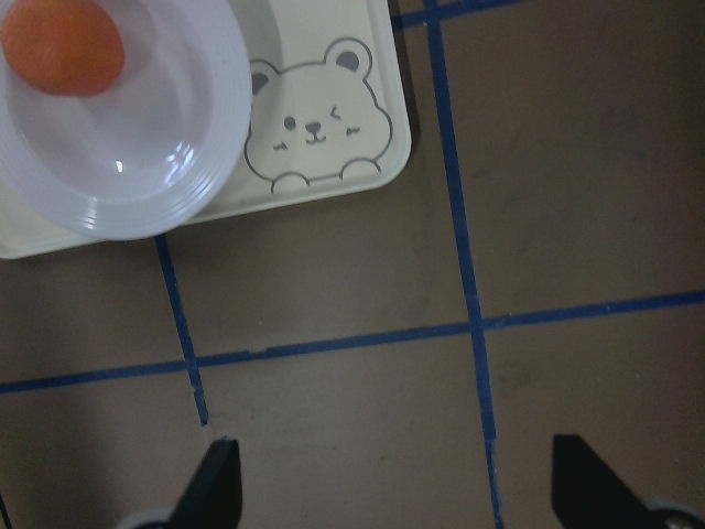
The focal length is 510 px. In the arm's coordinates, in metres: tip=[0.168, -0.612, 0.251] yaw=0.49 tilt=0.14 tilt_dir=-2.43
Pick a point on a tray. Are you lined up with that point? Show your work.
Tray: pixel (328, 129)
Where the gripper would land: (412, 290)
Error right in the picture ≈ -0.063 m
Error up in the picture ≈ 0.128 m
Picture right, in the arm's axes = (cos(yaw), sin(yaw)) = (cos(0.49), sin(0.49)) = (0.882, 0.471)
Picture up, in the arm's axes = (-sin(yaw), cos(yaw)) = (-0.471, 0.882)
Move = error right × picture right + error up × picture up = -0.063 × (0.882, 0.471) + 0.128 × (-0.471, 0.882) = (-0.116, 0.083) m
New position = tip + move = (0.168, -0.612) + (-0.116, 0.083) = (0.052, -0.529) m
Distance to move = √((-0.116)² + 0.083²) = 0.143 m
Lined up (within 0.02 m)? 0.143 ≥ 0.02, so no
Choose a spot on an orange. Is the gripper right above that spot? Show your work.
Orange: pixel (62, 44)
Where the gripper would land: (412, 290)
Error right in the picture ≈ -0.228 m
Error up in the picture ≈ 0.182 m
Picture right, in the arm's axes = (cos(yaw), sin(yaw)) = (cos(0.49), sin(0.49)) = (0.882, 0.471)
Picture up, in the arm's axes = (-sin(yaw), cos(yaw)) = (-0.471, 0.882)
Move = error right × picture right + error up × picture up = -0.228 × (0.882, 0.471) + 0.182 × (-0.471, 0.882) = (-0.287, 0.053) m
New position = tip + move = (0.168, -0.612) + (-0.287, 0.053) = (-0.119, -0.559) m
Distance to move = √((-0.287)² + 0.053²) = 0.292 m
Lined up (within 0.02 m)? 0.292 ≥ 0.02, so no
